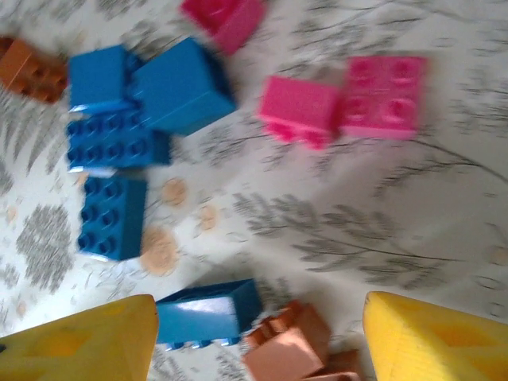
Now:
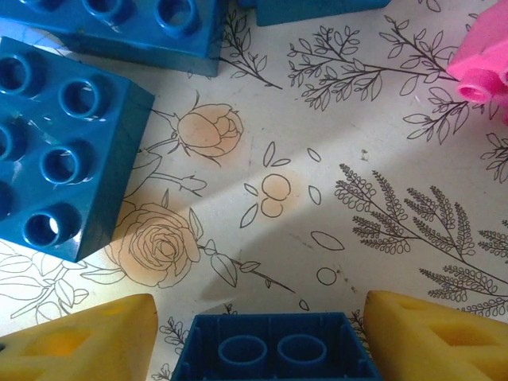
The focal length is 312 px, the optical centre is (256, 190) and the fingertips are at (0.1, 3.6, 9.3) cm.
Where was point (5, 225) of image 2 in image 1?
[92, 247]
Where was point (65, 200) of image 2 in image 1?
[111, 234]
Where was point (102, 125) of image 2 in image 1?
[120, 200]
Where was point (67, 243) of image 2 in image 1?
[113, 252]
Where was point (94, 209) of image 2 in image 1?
[122, 237]
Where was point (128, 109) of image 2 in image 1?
[132, 191]
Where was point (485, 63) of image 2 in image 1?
[270, 118]
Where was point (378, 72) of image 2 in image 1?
[242, 141]
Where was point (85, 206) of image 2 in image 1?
[118, 236]
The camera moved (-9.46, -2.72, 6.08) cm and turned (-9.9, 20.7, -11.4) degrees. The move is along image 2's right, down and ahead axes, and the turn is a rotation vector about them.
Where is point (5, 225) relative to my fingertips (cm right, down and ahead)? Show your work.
In image 1: (92, 247)
Lens distortion: small
With the camera's turn undone = (92, 247) rotated by (9.9, -20.7, 11.4) degrees = (-98, 144)
Shift in x = -98 − 5 = -103 px
Pixels from centre = -98 − 256 = -354 px
Depth = (focal length × move right − pixels from centre × move ahead) / shift = (312 × (-9.46) − (-354) × 6.08) / (-103) = (-2951.52 − (-2152.32)) / (-103) = -799.2 / (-103) = 7.8 cm
Right of the camera ≈ -6.4 cm
Down from the camera ≈ 0.9 cm
Offset = (right, down, depth) − fingertips = (-6.4, 0.9, 7.8) − (0.1, 3.6, 9.3) = (-6.5, -2.7, -1.5) cm
Between the fingers? no
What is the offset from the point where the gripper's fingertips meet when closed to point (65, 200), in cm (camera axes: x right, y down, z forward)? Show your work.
In image 1: (111, 234)
Lens distortion: small
With the camera's turn undone = (111, 234) rotated by (9.9, -20.7, 11.4) degrees = (-64, 133)
Shift in x = -64 − 65 = -129 px
Pixels from centre = -64 − 256 = -320 px
Depth = (focal length × move right − pixels from centre × move ahead) / shift = (312 × (-9.46) − (-320) × 6.08) / (-129) = (-2951.52 − (-1945.6)) / (-129) = -1005.92 / (-129) = 7.8 cm
Right of the camera = (x − centre x) × depth / focal length = (65 − 256) × 7.8 / 312 = -4.8 cm
Down from the camera = (y − centre y) × depth / focal length = (200 − 190) × 7.8 / 312 = 0.2 cm
Offset = (right, down, depth) − fingertips = (-4.8, 0.2, 7.8) − (0.1, 3.6, 9.3) = (-4.9, -3.4, -1.5) cm
Between the fingers? no
